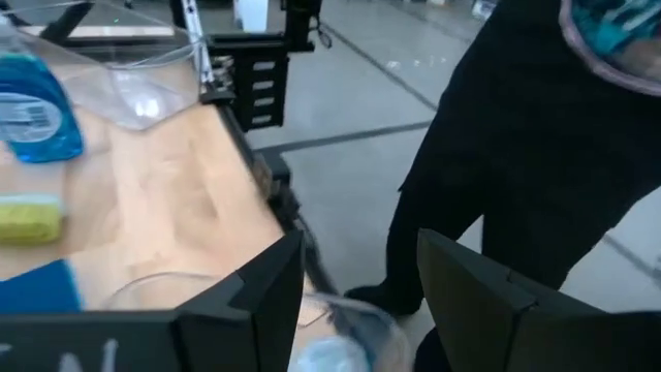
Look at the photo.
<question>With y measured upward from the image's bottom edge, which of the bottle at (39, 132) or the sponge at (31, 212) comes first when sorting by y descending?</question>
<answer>the bottle</answer>
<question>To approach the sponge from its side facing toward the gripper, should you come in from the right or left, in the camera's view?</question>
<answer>right</answer>
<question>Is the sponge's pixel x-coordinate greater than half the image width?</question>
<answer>no</answer>
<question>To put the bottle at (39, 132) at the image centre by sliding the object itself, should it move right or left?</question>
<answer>right</answer>
